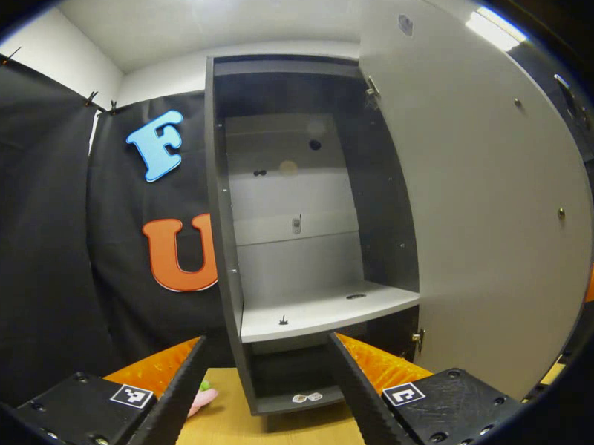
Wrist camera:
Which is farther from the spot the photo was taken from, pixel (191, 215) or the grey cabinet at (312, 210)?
pixel (191, 215)
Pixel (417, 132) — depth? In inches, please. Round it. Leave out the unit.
14
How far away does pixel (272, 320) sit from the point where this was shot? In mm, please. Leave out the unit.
383
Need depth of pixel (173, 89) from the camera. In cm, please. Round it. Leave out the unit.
85
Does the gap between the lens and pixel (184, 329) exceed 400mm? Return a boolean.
True
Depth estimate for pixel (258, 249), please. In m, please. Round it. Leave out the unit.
0.59
